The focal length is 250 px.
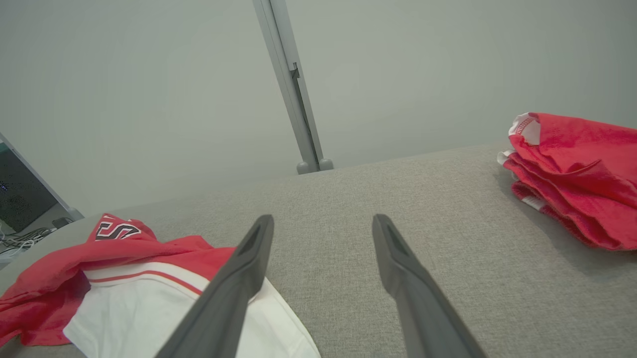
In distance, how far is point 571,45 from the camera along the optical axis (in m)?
0.51

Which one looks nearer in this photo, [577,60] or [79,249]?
[79,249]

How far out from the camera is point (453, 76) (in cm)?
57.8

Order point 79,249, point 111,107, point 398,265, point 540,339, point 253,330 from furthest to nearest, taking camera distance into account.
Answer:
point 111,107
point 79,249
point 253,330
point 540,339
point 398,265

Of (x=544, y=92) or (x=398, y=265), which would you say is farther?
(x=544, y=92)

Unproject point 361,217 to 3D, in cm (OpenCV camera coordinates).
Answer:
(5.0, 2.0, 28.1)

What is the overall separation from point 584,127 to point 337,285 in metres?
0.30

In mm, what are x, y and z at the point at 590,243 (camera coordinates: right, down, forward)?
(216, 35, 183)

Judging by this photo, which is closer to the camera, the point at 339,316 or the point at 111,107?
the point at 339,316

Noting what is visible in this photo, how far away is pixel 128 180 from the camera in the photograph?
86.1cm

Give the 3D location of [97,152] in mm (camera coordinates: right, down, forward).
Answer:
(-732, -157, 802)

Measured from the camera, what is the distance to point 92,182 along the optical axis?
2.886 ft

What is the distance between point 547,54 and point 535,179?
54.3cm

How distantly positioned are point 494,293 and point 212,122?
745 millimetres

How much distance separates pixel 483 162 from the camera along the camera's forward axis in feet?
1.08

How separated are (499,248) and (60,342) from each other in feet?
1.40

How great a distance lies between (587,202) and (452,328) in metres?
0.21

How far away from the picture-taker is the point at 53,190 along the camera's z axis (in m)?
0.91

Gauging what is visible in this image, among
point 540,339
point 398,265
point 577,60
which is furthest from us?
point 577,60

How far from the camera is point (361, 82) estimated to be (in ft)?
1.99

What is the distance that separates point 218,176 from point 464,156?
2.348 feet

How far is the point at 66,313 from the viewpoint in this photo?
0.24 metres

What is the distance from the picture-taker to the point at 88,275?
0.767 feet
